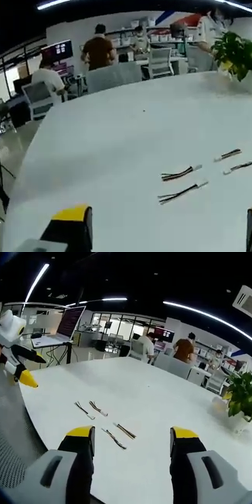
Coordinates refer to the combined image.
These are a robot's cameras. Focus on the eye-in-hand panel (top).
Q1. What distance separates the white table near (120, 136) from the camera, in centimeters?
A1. 51.2 centimeters.

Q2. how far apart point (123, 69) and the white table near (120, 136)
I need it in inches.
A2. 37.3 inches.

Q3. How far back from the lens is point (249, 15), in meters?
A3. 3.935 meters.

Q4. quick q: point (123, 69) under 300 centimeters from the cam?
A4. Yes.

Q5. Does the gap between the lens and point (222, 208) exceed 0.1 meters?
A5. Yes.

